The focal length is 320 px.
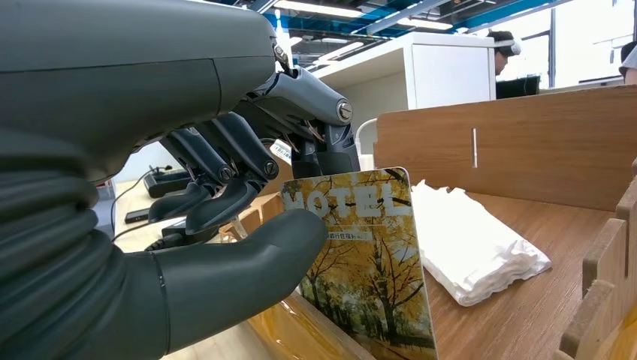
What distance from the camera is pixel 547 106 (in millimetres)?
175
